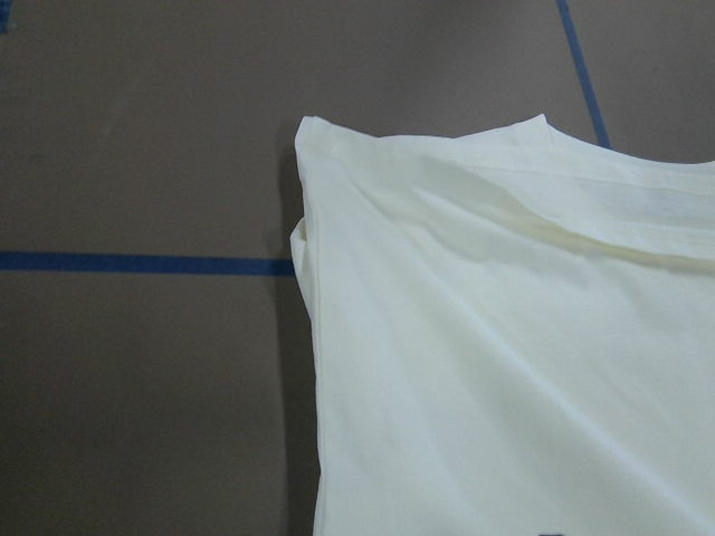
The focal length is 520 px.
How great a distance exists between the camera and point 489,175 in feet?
1.100

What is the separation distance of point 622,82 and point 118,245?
15.06 inches

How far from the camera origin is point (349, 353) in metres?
0.267

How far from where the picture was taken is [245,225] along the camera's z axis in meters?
0.286

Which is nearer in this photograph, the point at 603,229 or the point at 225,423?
the point at 225,423

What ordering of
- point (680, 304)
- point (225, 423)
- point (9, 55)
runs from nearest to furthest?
point (225, 423), point (9, 55), point (680, 304)

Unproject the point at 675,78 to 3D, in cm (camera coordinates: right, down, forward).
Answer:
(25.9, -15.7, 42.3)

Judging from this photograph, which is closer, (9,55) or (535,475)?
(535,475)

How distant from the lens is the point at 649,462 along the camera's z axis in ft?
0.945

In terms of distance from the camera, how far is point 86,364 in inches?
9.50

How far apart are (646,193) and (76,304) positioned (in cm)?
36.3

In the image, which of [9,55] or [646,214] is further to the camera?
[646,214]

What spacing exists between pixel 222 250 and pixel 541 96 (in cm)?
25.6

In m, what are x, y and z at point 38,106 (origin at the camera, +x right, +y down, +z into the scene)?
(-0.175, -0.090, 0.284)

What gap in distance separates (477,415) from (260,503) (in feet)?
0.382

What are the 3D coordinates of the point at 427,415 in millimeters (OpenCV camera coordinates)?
(35, 74, 265)

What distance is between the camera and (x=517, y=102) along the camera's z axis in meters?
0.370

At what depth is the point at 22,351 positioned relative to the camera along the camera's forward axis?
0.779ft

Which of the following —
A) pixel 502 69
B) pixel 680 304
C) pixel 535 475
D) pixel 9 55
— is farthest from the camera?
pixel 502 69

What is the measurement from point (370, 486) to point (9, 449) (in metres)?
0.159

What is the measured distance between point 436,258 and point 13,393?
0.719ft

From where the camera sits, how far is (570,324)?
0.311m

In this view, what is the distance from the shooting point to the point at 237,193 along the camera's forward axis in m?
0.292
